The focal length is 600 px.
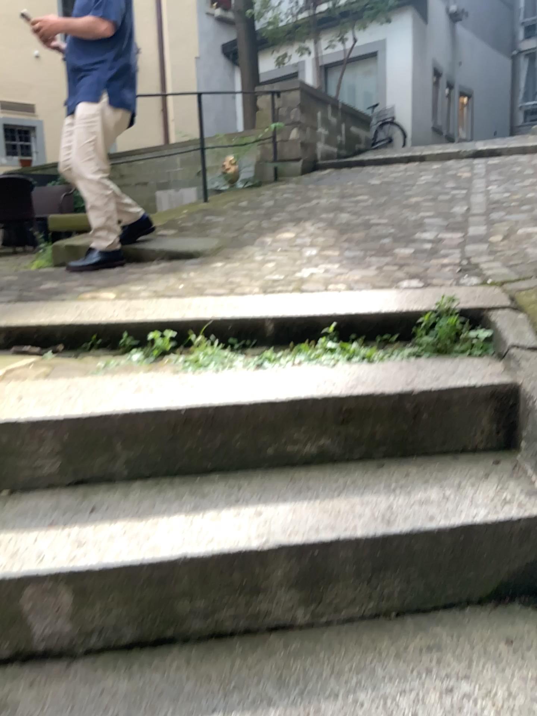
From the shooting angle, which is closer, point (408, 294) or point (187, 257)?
point (408, 294)

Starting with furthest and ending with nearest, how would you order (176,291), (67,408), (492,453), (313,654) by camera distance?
(176,291) → (492,453) → (67,408) → (313,654)

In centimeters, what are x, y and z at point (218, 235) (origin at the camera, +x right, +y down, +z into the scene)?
(-27, -64, 332)

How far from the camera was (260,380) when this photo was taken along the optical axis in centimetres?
144

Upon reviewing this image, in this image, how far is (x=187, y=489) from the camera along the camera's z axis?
4.16 ft

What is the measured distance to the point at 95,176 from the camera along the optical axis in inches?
118

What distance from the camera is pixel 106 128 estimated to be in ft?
9.75

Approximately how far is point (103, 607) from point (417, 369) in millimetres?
912

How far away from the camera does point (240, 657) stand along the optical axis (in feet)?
3.38

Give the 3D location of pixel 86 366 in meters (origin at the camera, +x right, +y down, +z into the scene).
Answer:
(-0.48, 0.04, 1.58)

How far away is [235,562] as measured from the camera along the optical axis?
3.59 ft

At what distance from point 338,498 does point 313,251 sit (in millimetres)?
1654

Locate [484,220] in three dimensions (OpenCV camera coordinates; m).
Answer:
(1.08, -0.65, 3.00)

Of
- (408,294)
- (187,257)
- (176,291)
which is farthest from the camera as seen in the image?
(187,257)

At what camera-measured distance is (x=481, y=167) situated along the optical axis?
4516mm

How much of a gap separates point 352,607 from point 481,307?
109 cm

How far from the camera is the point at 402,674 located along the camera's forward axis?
0.98m

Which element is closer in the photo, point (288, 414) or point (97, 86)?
point (288, 414)

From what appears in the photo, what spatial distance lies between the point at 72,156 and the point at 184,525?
7.95 feet

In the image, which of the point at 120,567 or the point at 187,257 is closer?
the point at 120,567

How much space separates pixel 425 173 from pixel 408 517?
395cm

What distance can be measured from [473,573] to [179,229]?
2.93 m

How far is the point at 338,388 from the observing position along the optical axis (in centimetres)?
142
